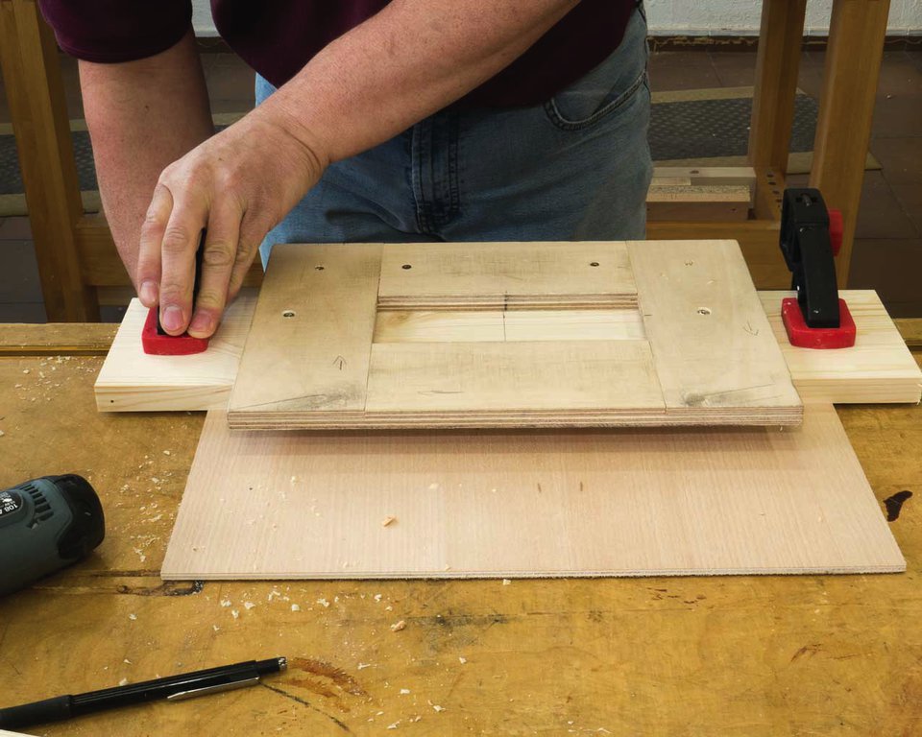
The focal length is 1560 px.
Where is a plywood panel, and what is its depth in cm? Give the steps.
Position in the image: (525, 503)
Opposite edges: (180, 509), (877, 503)
Size in the image = √((877 - 180)² + (509 - 503)²) = 697 px
Actual size ≈ 37.7 cm
Depth = focal length × actual size / size in the image = 1560 × 37.7 / 697 = 84.4 cm
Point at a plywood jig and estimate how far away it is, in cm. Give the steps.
Position in the image: (531, 371)
Opposite edges: (251, 337), (773, 341)
Size in the image = √((773 - 251)² + (341 - 337)²) = 522 px
Actual size ≈ 30.3 cm
Depth = focal length × actual size / size in the image = 1560 × 30.3 / 522 = 90.6 cm
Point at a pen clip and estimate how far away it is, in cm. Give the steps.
Position in the image: (212, 689)
Opposite edges: (166, 699), (258, 679)
Size in the image = √((258 - 166)² + (699 - 679)²) = 94 px
Actual size ≈ 4.5 cm
Depth = focal length × actual size / size in the image = 1560 × 4.5 / 94 = 74.7 cm
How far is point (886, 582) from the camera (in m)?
0.802
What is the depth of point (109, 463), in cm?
89.7
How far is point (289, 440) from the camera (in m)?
0.892
